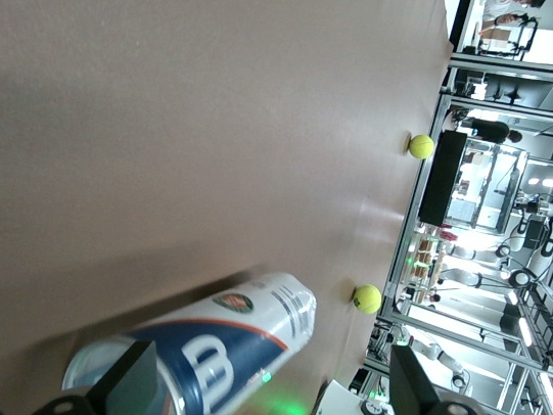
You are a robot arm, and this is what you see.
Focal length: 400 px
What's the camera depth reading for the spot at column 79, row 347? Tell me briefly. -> The depth is 0.210 m.
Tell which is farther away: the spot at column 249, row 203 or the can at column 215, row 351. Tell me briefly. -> Probably the spot at column 249, row 203.
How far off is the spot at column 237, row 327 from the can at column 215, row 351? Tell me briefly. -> Approximately 0.027 m.
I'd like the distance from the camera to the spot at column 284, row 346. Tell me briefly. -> Maybe 0.284 m.
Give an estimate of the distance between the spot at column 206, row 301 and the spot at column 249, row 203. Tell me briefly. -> It comes to 0.102 m.
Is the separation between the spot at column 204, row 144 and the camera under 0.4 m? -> Yes.
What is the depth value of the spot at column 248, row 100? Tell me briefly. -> I'd say 0.298 m.
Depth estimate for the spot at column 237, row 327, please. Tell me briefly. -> Close to 0.249 m.
